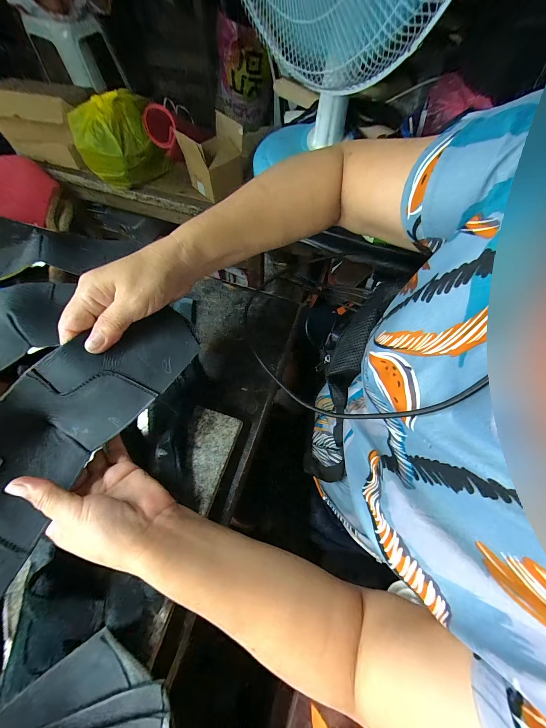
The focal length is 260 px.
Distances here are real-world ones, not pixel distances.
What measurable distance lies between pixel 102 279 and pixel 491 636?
34.8 centimetres

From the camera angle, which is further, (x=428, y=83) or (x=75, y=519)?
(x=428, y=83)

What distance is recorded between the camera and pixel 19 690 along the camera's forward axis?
0.22 meters

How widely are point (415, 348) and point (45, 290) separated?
43.8cm

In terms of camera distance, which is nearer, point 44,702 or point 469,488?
point 469,488

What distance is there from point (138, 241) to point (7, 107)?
0.48 meters

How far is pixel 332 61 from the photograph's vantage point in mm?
390

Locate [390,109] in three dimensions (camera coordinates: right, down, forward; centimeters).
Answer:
(28.9, -62.6, 64.6)

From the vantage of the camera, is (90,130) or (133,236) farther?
(133,236)

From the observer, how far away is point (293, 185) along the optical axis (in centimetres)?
26.5

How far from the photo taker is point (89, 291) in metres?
0.21

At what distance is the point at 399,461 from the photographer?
0.787 ft

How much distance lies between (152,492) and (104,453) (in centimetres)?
7.2

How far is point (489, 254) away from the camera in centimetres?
17.5

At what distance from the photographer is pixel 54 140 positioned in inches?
34.71

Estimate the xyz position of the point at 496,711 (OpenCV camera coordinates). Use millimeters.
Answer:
(111, 172, 130)

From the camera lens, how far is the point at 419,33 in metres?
0.33

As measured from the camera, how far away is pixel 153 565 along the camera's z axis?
200 mm

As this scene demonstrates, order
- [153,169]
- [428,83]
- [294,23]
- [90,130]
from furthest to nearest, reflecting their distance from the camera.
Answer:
[153,169] → [90,130] → [428,83] → [294,23]

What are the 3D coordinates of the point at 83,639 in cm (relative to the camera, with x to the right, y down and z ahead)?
(-16.6, 24.0, 22.9)

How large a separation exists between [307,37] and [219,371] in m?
0.53

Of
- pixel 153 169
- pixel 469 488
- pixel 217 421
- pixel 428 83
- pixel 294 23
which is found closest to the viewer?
pixel 469 488

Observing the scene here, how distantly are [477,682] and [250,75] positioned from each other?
7.230 ft
